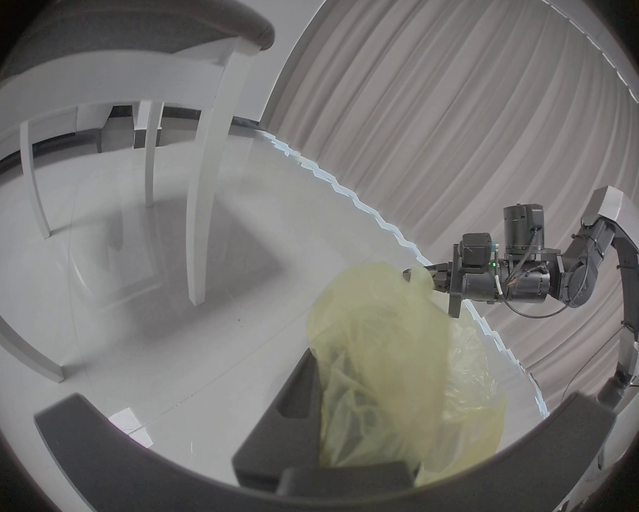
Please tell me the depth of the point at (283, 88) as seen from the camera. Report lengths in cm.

135.6 centimetres

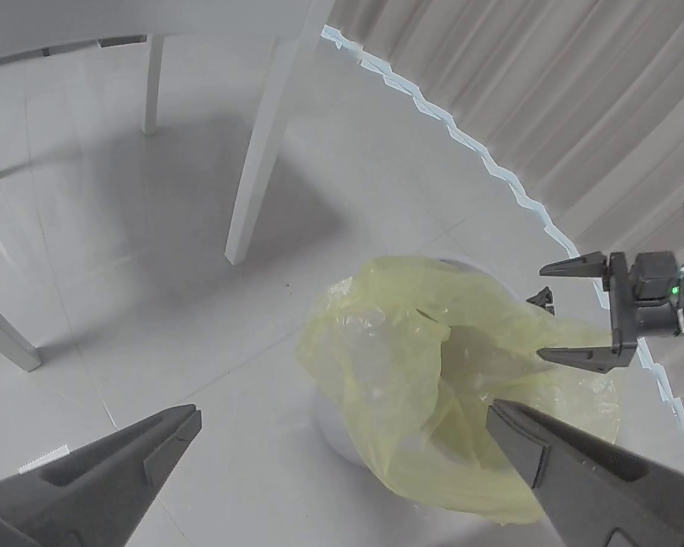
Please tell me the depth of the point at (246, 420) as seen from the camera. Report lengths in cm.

37.3 centimetres

